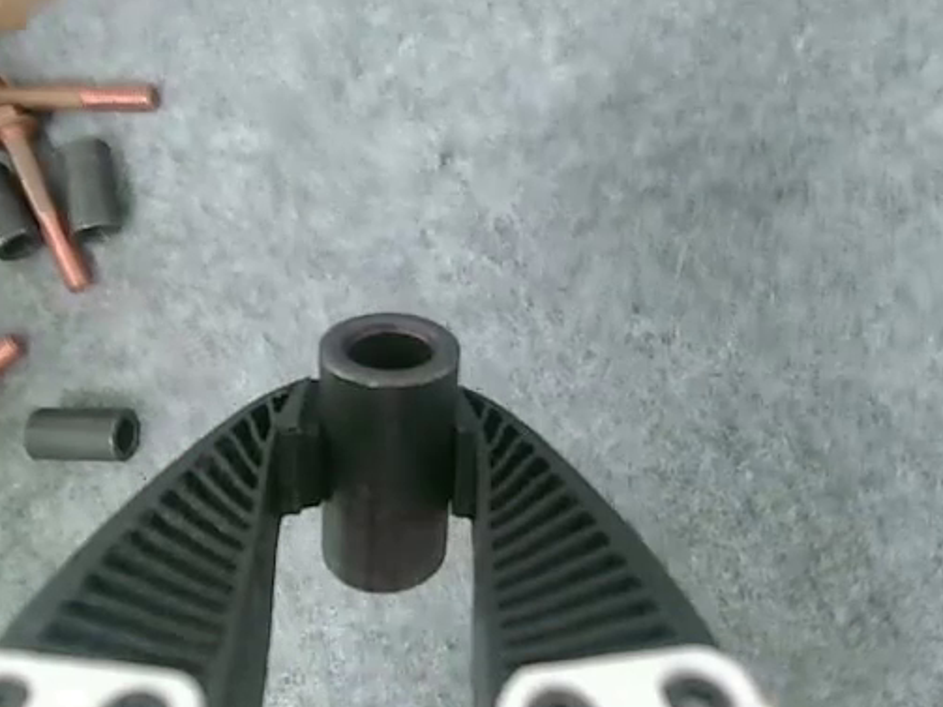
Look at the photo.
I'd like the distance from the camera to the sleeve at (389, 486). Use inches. About 4.8 inches.
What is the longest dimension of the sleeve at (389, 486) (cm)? Probably 4.3 centimeters.
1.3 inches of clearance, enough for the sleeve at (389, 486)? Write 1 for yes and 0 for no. 1
